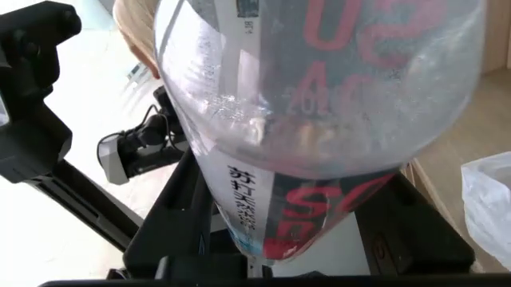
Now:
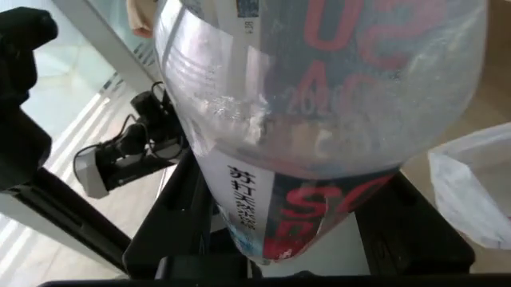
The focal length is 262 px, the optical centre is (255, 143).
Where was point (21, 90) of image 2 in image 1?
[44, 86]
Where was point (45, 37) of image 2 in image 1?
[68, 32]
